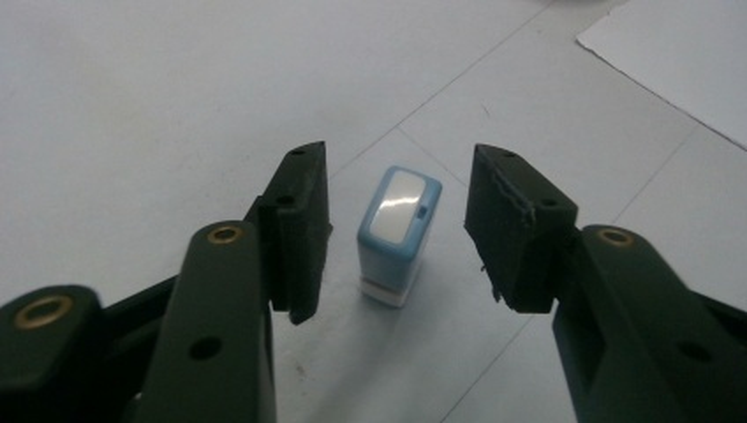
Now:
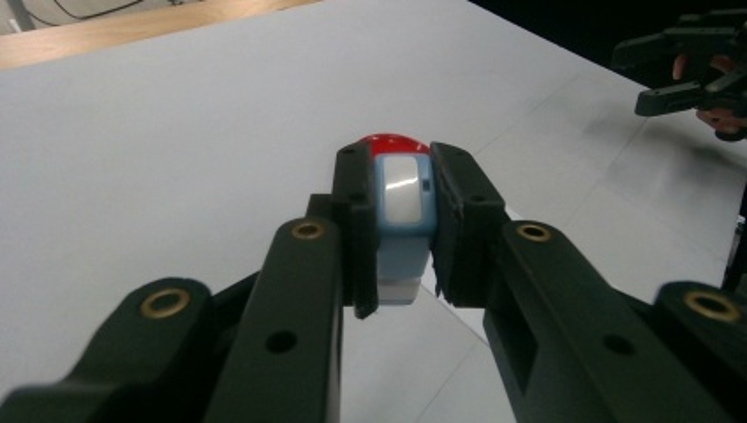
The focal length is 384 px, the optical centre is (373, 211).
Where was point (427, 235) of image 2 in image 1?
on the gripper
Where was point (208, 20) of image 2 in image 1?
out of view
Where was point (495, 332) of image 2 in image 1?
on the gripper
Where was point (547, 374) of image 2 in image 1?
on the gripper
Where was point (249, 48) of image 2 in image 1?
out of view
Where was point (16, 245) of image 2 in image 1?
[154, 46]
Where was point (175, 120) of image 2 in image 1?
out of view
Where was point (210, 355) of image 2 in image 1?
on the gripper
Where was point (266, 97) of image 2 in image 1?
out of view
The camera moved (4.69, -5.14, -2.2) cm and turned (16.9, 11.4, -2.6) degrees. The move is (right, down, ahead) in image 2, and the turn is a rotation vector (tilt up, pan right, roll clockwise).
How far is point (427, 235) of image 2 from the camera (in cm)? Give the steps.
Match in image 1: it moves with the camera, so can't triangulate
Depth ~ 10.0 cm
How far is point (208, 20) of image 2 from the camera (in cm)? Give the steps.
Match in image 1: out of view, so can't triangulate
Depth ~ 43.1 cm
